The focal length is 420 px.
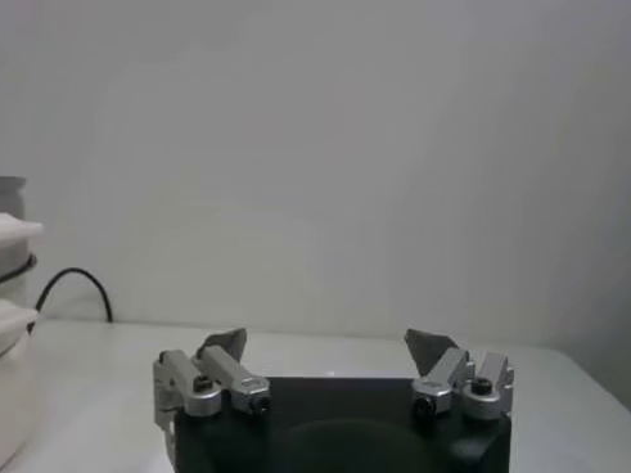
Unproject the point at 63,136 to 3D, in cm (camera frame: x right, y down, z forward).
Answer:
(-36.6, -14.5, 60.1)

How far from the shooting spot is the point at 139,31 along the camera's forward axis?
562mm

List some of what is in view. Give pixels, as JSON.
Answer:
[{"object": "black cord", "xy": [73, 270]}]

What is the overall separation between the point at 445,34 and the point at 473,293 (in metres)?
0.331

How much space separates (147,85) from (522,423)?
0.599 m

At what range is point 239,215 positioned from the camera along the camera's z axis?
582mm

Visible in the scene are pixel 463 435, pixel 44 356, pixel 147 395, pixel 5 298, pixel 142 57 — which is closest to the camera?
pixel 463 435

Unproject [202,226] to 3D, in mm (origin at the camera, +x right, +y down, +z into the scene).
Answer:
(-160, -14, 591)

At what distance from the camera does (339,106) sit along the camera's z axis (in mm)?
543

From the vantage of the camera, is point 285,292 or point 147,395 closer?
point 147,395

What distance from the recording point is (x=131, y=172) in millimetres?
594

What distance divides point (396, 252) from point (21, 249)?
41.7cm

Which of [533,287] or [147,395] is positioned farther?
[533,287]

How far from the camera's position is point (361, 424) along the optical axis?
5.37 inches

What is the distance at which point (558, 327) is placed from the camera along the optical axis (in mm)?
560

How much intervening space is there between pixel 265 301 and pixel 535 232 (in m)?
0.371

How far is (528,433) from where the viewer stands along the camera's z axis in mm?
380

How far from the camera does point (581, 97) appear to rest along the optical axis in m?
0.511
